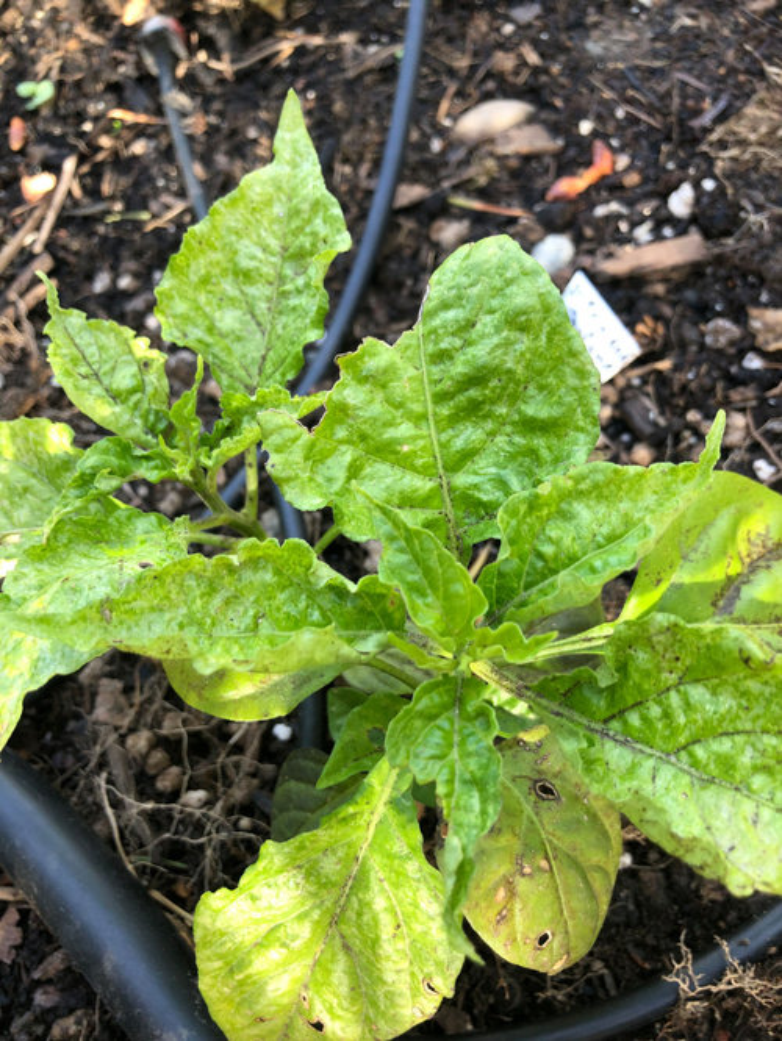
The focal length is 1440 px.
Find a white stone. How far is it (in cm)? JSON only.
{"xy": [491, 119], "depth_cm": 57.5}
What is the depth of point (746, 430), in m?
0.502
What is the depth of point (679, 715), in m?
0.349
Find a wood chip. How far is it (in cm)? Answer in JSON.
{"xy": [652, 258], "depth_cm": 53.0}
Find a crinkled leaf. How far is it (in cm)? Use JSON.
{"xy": [244, 611], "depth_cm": 34.7}
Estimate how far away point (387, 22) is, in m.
0.603
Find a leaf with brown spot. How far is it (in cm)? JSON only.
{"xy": [543, 862], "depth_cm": 38.6}
